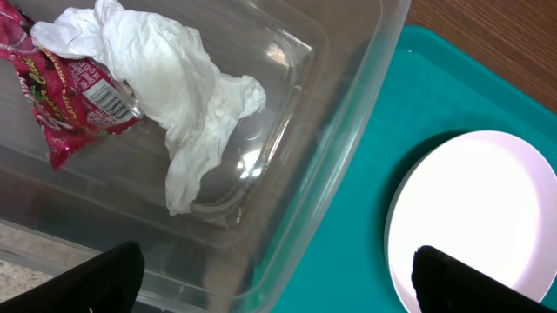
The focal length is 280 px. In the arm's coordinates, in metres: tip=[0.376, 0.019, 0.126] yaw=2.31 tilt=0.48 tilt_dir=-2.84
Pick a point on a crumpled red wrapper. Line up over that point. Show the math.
Crumpled red wrapper: at (70, 96)
Where the gripper would land: (242, 195)
Gap right in the image ≈ -0.106 m
Gap up in the image ≈ 0.067 m
Image right, in the arm's axes = (cos(yaw), sin(yaw)) = (cos(2.31), sin(2.31)) = (-0.674, 0.739)
Image up, in the arm's axes = (-sin(yaw), cos(yaw)) = (-0.739, -0.674)
Move = gap right × image right + gap up × image up = -0.106 × (-0.674, 0.739) + 0.067 × (-0.739, -0.674) = (0.022, -0.123) m
Target = tip + move = (0.376, 0.019) + (0.022, -0.123) = (0.398, -0.104) m
Distance to move = √(0.022² + (-0.123)²) = 0.125 m
Lined up already (within 0.02 m)? 0.125 ≥ 0.02, so no
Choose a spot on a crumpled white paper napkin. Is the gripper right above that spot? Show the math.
Crumpled white paper napkin: at (174, 96)
Where the gripper would land: (242, 195)
Gap right in the image ≈ -0.044 m
Gap up in the image ≈ 0.066 m
Image right, in the arm's axes = (cos(yaw), sin(yaw)) = (cos(2.31), sin(2.31)) = (-0.674, 0.739)
Image up, in the arm's axes = (-sin(yaw), cos(yaw)) = (-0.739, -0.674)
Move = gap right × image right + gap up × image up = -0.044 × (-0.674, 0.739) + 0.066 × (-0.739, -0.674) = (-0.019, -0.077) m
Target = tip + move = (0.376, 0.019) + (-0.019, -0.077) = (0.357, -0.058) m
Distance to move = √((-0.019)² + (-0.077)²) = 0.079 m
Lined up (within 0.02 m)? 0.079 ≥ 0.02, so no
